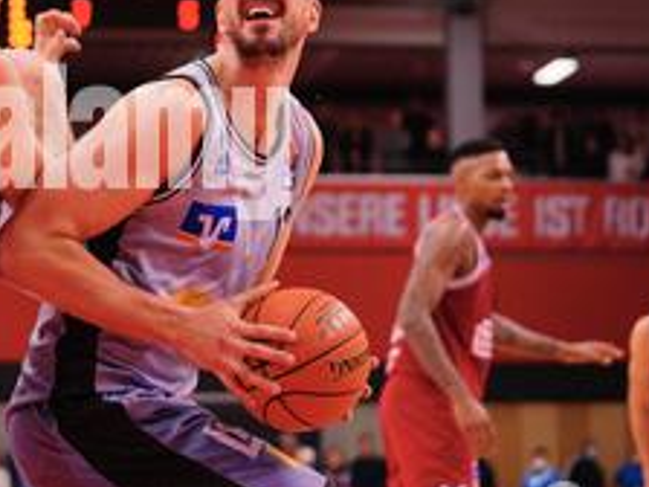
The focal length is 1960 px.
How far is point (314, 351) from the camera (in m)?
4.328
